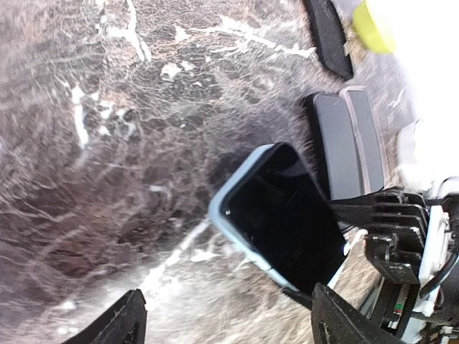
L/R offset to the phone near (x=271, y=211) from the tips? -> right: 3.0 centimeters
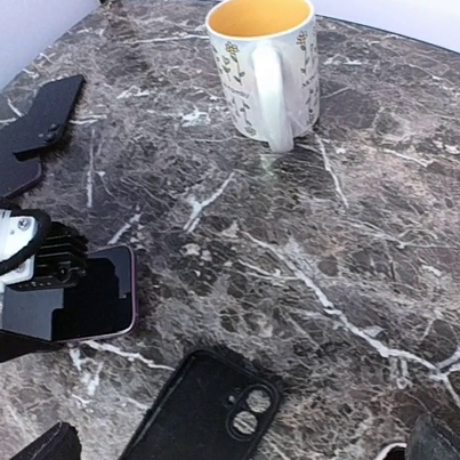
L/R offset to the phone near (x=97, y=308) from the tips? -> left: 12.0 centimeters
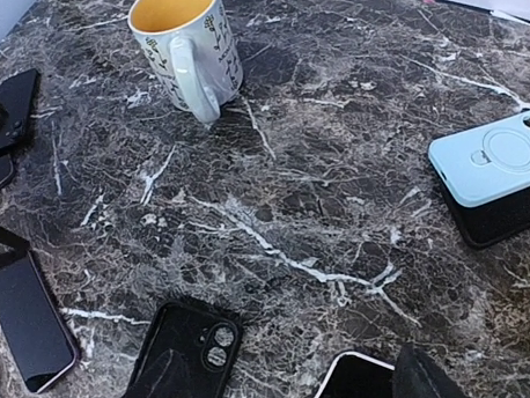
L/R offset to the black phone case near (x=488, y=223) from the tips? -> right: 16.6 centimeters
